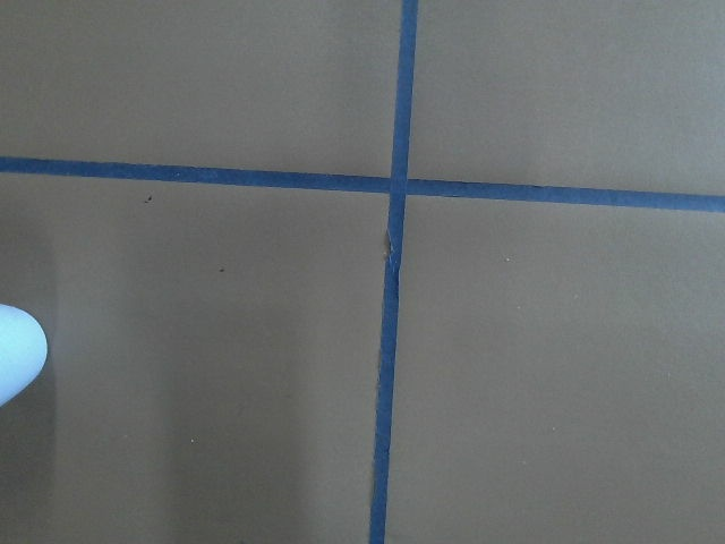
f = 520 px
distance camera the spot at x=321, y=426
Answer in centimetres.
33.8

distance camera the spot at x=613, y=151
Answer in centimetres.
33.3

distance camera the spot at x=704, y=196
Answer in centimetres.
33.4

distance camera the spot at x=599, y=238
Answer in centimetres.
33.4

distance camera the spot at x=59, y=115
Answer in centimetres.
33.4

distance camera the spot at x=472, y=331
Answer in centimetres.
33.6

